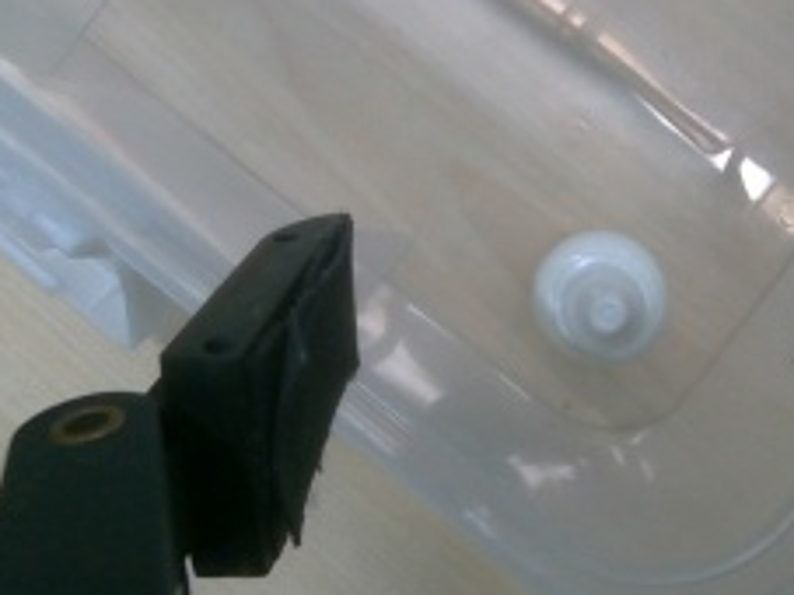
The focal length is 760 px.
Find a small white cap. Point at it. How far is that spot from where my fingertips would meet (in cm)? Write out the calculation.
Where the fingertips would meet: pixel (569, 257), depth ≈ 11.2 cm
Small white cap: pixel (599, 281), depth ≈ 22.5 cm
Forward = object depth − fingertip depth = 22.5 − 11.2 = 11.3 cm
Right of the fingertips ≈ 1.8 cm
Down from the fingertips ≈ 1.4 cm
Distance = √(forward² + right² + down²) = √(11.3² + 1.8² + 1.4²) = 11.5 cm
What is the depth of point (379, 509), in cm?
22.6
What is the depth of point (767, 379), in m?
0.222
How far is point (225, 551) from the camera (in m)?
0.073
